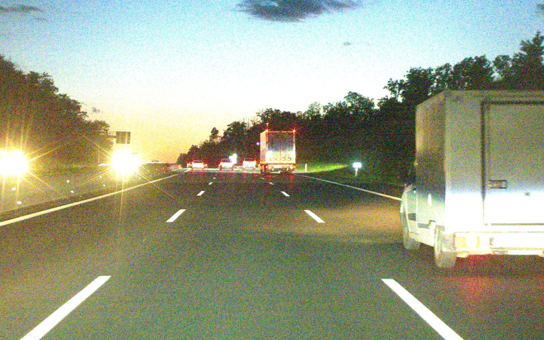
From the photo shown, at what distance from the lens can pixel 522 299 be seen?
12.2 m

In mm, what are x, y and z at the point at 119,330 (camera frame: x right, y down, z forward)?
(-1329, 1384, 9970)

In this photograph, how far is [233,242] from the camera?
19.8 metres

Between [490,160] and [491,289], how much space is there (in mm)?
1510

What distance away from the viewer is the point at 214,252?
17556 millimetres

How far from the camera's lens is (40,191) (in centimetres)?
3577

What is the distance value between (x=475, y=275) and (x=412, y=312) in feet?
10.2

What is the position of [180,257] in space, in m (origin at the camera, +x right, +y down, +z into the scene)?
(-1.34, 1.28, 16.82)

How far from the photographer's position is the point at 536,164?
1347 centimetres

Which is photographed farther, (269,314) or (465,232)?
(465,232)

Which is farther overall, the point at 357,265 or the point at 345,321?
the point at 357,265

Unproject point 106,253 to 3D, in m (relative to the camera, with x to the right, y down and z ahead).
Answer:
(-2.49, 1.26, 17.24)

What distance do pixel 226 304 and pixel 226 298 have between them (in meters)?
0.44

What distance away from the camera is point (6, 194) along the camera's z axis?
30926 millimetres

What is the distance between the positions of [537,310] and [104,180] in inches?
1622

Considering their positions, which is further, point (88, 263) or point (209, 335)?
point (88, 263)

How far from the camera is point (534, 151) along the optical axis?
44.1 feet

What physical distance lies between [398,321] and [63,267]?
6.47 m

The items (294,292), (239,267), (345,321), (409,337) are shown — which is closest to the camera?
(409,337)

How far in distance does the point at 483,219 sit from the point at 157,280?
3.93 meters

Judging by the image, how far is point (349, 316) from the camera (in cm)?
1080

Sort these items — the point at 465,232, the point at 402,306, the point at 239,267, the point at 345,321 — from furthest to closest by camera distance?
the point at 239,267
the point at 465,232
the point at 402,306
the point at 345,321

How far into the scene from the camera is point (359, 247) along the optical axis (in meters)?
18.9
